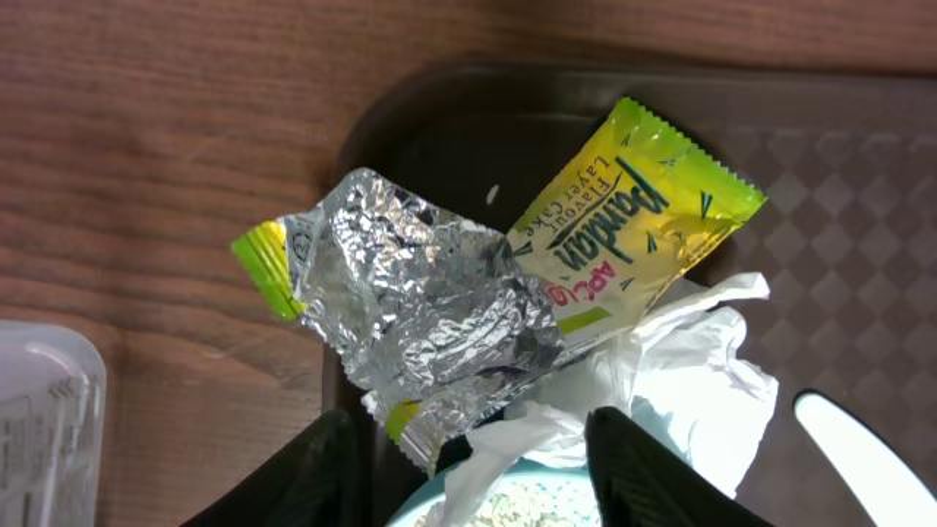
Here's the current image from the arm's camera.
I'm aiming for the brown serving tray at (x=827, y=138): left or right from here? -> Right
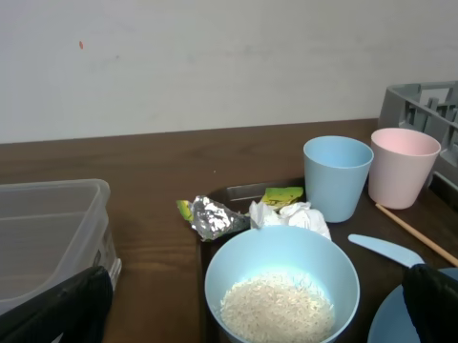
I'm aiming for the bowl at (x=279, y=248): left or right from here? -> Right
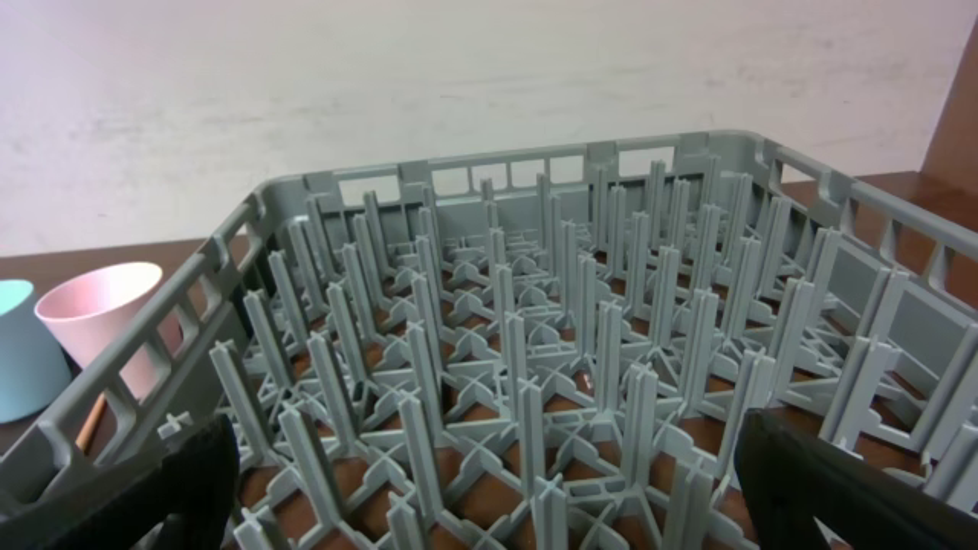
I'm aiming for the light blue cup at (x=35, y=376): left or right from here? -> Left
